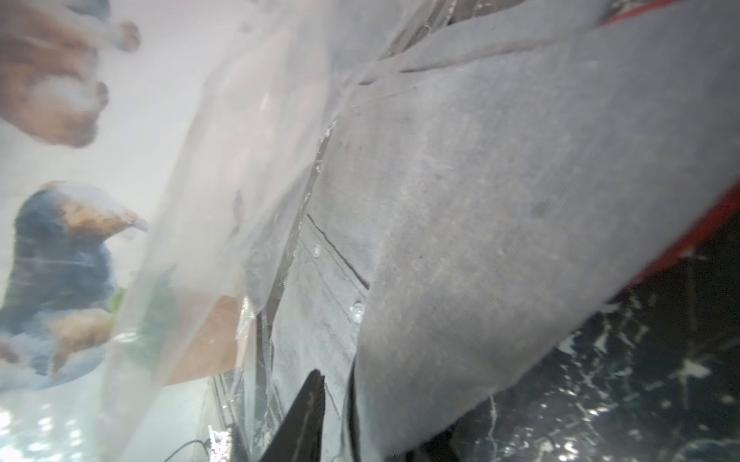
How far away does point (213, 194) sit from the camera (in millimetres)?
563

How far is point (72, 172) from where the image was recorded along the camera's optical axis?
0.434 meters

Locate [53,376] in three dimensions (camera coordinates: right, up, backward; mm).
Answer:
(-542, -235, -456)

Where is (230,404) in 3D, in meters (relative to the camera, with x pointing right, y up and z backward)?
(-0.218, -0.269, -0.439)

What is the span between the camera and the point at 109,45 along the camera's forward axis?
0.440 m

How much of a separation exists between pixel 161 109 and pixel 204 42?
15.3cm

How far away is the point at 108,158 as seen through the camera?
45.8cm

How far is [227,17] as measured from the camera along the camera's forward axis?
1.754 feet

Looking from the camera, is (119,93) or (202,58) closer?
(119,93)

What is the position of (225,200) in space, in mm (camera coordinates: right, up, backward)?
(-300, 72, -579)

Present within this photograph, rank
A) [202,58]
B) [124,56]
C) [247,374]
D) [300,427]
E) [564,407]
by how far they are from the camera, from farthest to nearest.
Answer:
[202,58] → [124,56] → [247,374] → [564,407] → [300,427]

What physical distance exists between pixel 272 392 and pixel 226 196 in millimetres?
419

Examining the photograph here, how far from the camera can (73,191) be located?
438 mm

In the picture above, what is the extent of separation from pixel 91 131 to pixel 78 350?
1.203ft

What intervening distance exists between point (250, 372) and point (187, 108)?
481 mm

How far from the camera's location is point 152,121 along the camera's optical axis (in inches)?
19.12

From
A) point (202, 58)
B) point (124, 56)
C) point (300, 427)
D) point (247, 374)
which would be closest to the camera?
point (300, 427)

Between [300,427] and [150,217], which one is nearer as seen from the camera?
[300,427]

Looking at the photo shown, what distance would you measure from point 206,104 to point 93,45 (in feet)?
0.556

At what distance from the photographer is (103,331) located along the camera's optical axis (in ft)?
1.598

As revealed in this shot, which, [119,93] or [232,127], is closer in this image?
[119,93]

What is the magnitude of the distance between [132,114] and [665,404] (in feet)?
2.280

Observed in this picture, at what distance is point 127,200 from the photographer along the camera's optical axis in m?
0.481
